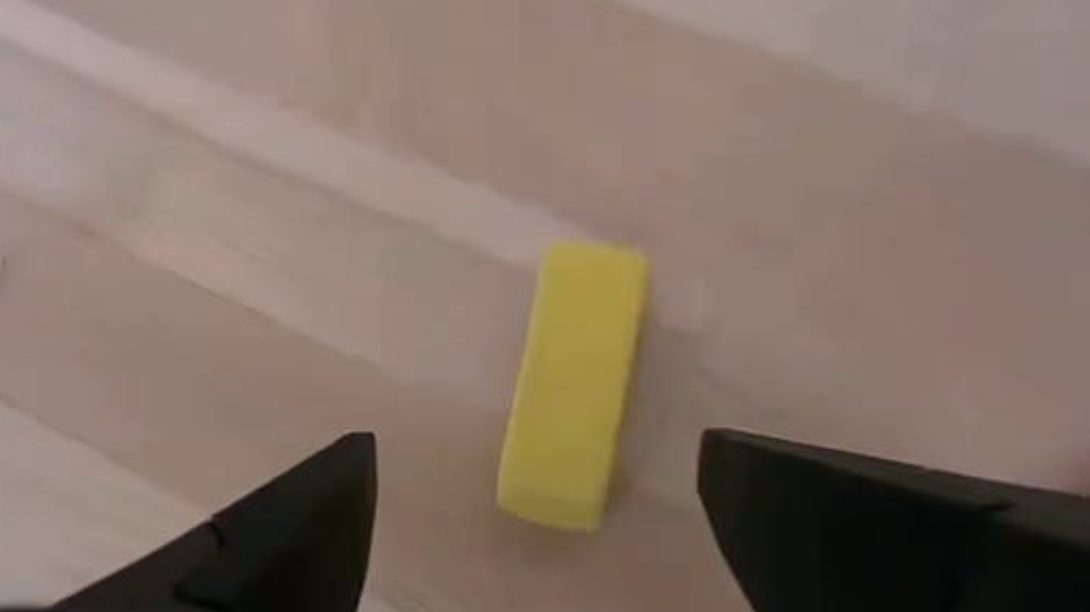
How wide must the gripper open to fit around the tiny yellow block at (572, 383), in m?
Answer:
0.02 m
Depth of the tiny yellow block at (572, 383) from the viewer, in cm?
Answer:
14 cm
